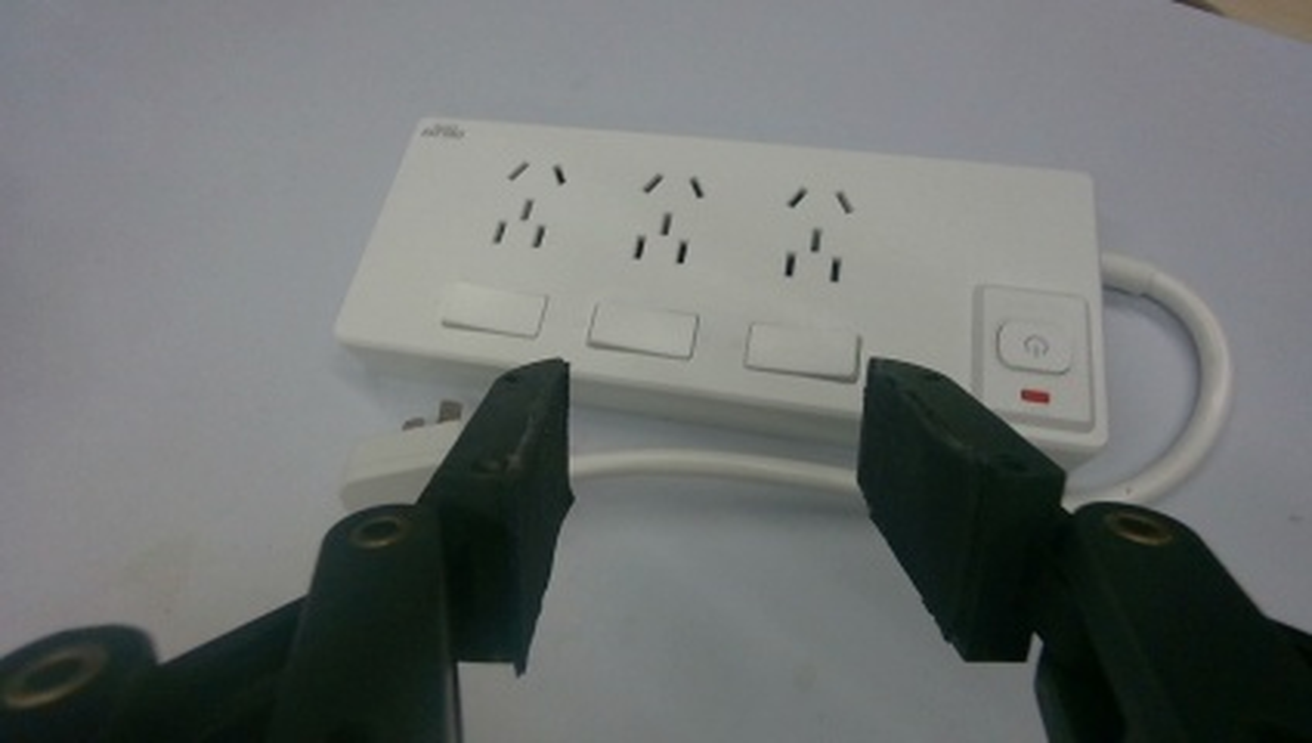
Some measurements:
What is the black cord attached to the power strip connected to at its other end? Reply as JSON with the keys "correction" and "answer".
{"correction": "The cord is white, not black.", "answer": "It appears to lead to a white plug."}
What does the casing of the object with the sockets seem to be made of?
It seems to be made of hard plastic.
how long the power strip at column 728, row 292 is? Roughly is fine. Spell it out.
twenty-one centimetres
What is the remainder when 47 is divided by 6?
The remainder is 5.
Depth reading at the power strip at column 728, row 292? Roughly is fine. Spell it out.
nineteen centimetres
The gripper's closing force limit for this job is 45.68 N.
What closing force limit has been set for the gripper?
The closing force limit is 45.68 N.
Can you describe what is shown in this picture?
A white power strip with its cord and plug lies on a pale surface, with two dark gripper fingers reaching in from the bottom of the view.
